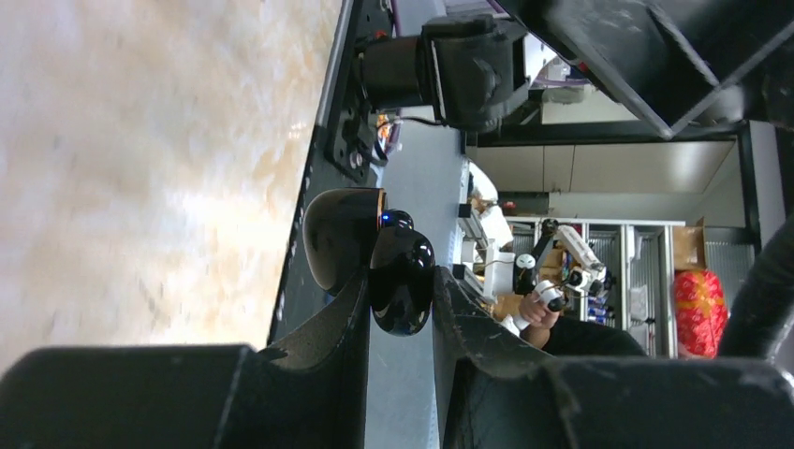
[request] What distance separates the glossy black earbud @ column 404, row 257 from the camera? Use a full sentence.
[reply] From the viewpoint of this photo, the glossy black earbud @ column 404, row 257 is 5.1 inches away.
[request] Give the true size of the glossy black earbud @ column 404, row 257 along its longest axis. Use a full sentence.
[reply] The longest visible dimension of the glossy black earbud @ column 404, row 257 is 1.4 inches.
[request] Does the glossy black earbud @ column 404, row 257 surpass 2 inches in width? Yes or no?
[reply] No
